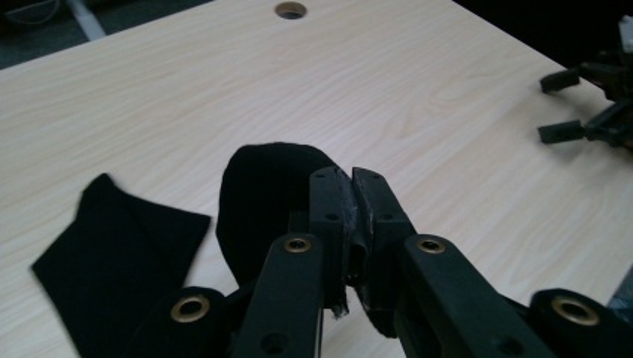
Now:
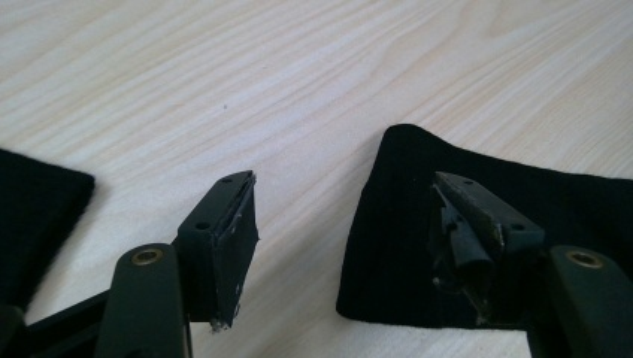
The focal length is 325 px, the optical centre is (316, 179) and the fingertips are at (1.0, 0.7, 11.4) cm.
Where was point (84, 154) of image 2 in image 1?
[211, 203]
